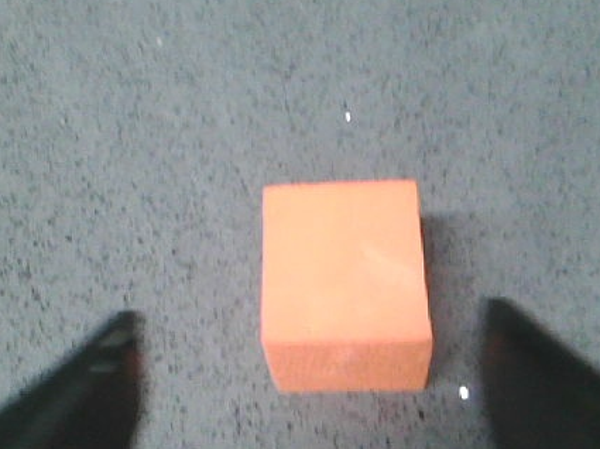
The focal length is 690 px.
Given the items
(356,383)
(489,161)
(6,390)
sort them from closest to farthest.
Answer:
1. (356,383)
2. (6,390)
3. (489,161)

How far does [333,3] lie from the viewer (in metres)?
0.399

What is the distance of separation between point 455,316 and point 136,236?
0.151 meters

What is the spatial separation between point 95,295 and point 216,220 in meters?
0.063

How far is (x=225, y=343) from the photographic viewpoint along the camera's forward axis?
30.2cm

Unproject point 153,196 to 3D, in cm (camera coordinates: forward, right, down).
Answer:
(34.1, -7.2, -1.4)

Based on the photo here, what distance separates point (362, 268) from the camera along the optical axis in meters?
0.248

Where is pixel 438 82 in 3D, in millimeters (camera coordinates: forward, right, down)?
(365, 74, -75)

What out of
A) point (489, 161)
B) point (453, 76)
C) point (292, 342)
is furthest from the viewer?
point (453, 76)

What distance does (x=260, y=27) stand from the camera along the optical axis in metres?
0.393

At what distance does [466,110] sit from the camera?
35.4 cm

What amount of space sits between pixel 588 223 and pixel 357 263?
5.14 inches

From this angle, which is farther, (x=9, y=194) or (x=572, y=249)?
(x=9, y=194)

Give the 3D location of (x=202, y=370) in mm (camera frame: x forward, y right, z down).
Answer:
(297, -40, 60)

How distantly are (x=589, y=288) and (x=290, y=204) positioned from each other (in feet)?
0.454

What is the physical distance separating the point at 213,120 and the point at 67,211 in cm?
8.6

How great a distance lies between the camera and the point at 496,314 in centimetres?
11.1

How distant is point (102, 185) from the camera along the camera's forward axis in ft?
1.138

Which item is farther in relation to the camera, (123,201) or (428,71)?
(428,71)

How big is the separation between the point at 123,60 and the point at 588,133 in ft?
0.824

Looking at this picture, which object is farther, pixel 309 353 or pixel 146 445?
pixel 146 445

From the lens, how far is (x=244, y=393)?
29.1 cm

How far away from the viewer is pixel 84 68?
0.387m
